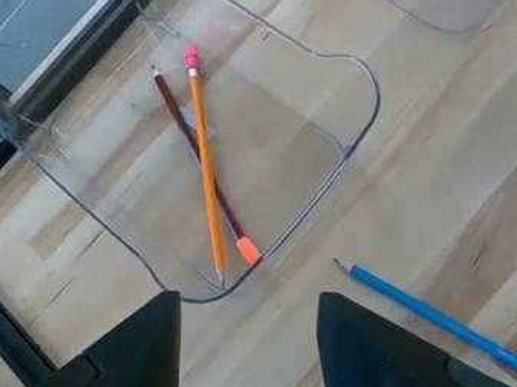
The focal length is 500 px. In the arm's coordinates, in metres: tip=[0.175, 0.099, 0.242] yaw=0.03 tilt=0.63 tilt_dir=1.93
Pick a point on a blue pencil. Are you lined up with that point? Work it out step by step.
Blue pencil: pixel (469, 341)
Where the gripper would land if lowered vertically: (312, 341)
Gap right in the picture ≈ 0.104 m
Gap up in the picture ≈ -0.001 m
Picture right, in the arm's axes = (cos(yaw), sin(yaw)) = (cos(0.03), sin(0.03)) = (1.000, 0.030)
Picture up, in the arm's axes = (-sin(yaw), cos(yaw)) = (-0.030, 1.000)
Move = gap right × picture right + gap up × picture up = 0.104 × (1.000, 0.030) + (-0.001) × (-0.030, 1.000) = (0.104, 0.002) m
Target = tip + move = (0.175, 0.099) + (0.104, 0.002) = (0.279, 0.101) m
Distance to move = √(0.104² + 0.002²) = 0.104 m
Lined up (within 0.02 m)? 0.104 ≥ 0.02, so no
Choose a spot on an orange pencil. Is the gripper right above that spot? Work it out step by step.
Orange pencil: pixel (209, 165)
Where the gripper would land if lowered vertically: (312, 341)
Gap right in the picture ≈ -0.071 m
Gap up in the picture ≈ 0.135 m
Picture right, in the arm's axes = (cos(yaw), sin(yaw)) = (cos(0.03), sin(0.03)) = (1.000, 0.030)
Picture up, in the arm's axes = (-sin(yaw), cos(yaw)) = (-0.030, 1.000)
Move = gap right × picture right + gap up × picture up = -0.071 × (1.000, 0.030) + 0.135 × (-0.030, 1.000) = (-0.075, 0.133) m
Target = tip + move = (0.175, 0.099) + (-0.075, 0.133) = (0.100, 0.232) m
Distance to move = √((-0.075)² + 0.133²) = 0.153 m
Lined up (within 0.02 m)? 0.153 ≥ 0.02, so no
